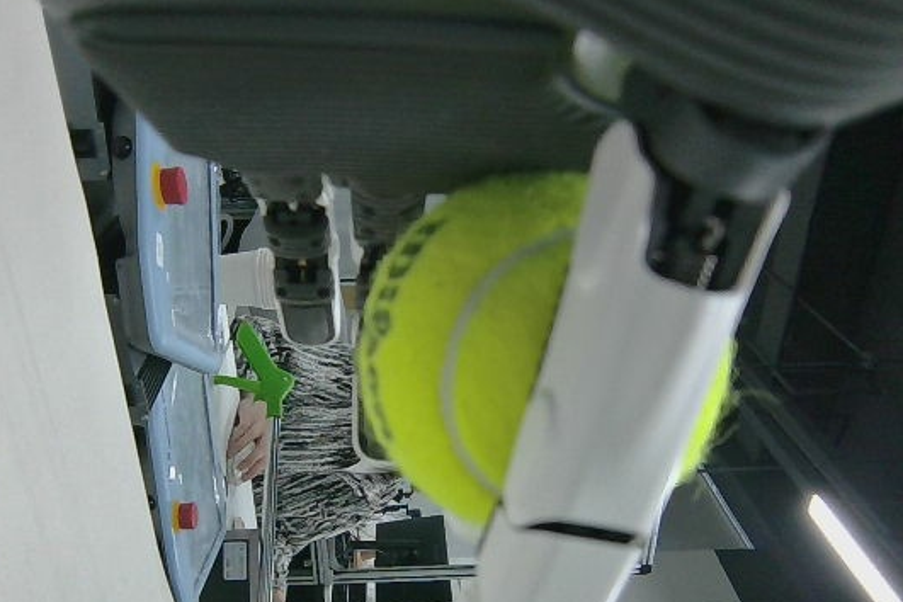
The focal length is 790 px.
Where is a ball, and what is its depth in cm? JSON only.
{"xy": [463, 301], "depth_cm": 10.0}
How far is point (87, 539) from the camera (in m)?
0.490
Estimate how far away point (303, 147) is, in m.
0.095
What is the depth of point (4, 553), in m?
0.389
